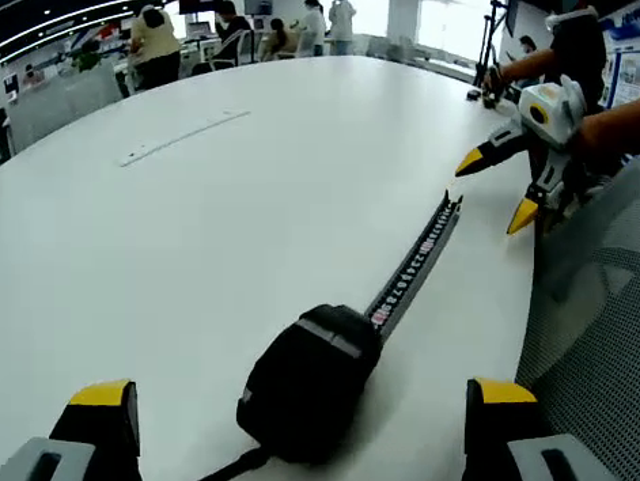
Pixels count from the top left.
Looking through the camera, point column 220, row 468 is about 5 in away.
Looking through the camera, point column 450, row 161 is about 18 in away.
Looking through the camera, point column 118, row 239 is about 11 in away.
